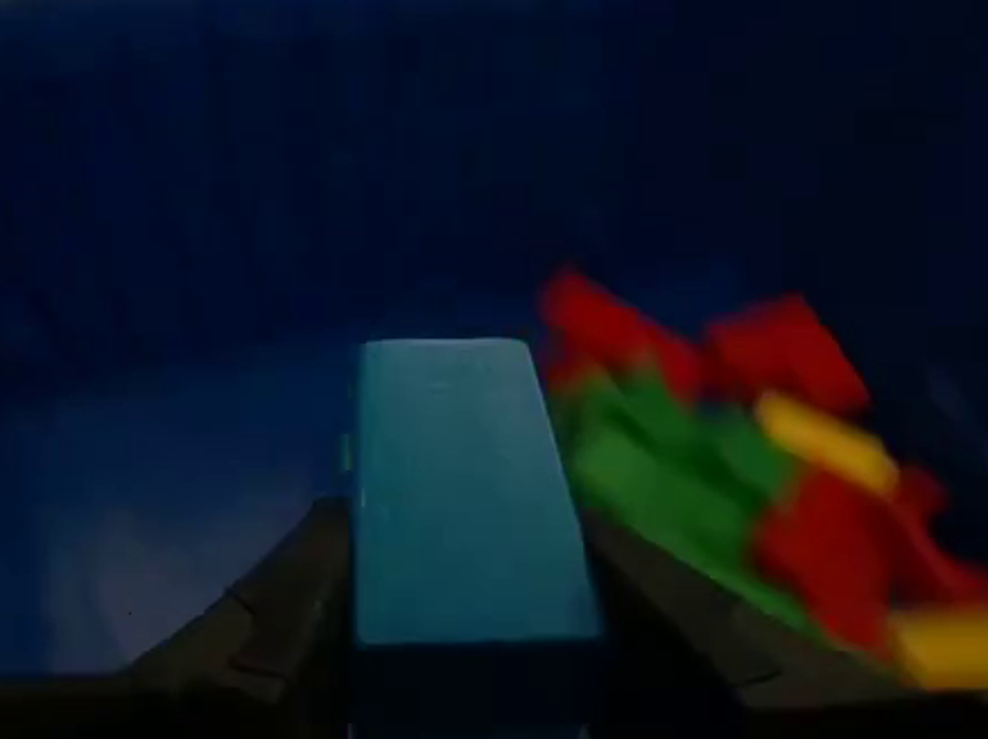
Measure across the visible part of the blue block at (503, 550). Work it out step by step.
True span ≈ 2.8 cm
Opposite edges: (356, 550), (584, 550)
Span in pixels = 584 - 356 = 228 px
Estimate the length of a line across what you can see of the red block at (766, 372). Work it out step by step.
True span ≈ 6.6 cm
Opposite edges: (719, 388), (839, 348)
Span in pixels = √((839 - 719)² + (388 - 348)²) = 126 px
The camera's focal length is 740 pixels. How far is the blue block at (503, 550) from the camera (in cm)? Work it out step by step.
Distance from the camera = focal length × true span / span in pixels = 740 × 2.8 / 228 = 9.1 cm
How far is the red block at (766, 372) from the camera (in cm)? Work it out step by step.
Distance from the camera = focal length × true span / span in pixels = 740 × 6.6 / 126 = 38.8 cm
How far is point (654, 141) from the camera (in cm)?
34.9
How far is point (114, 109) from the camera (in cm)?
27.3
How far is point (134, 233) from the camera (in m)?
0.323
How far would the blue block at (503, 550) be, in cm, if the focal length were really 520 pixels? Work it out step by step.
Distance from the camera = focal length × true span / span in pixels = 520 × 2.8 / 228 = 6.4 cm
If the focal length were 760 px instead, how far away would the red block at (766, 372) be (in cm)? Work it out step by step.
Distance from the camera = focal length × true span / span in pixels = 760 × 6.6 / 126 = 39.8 cm
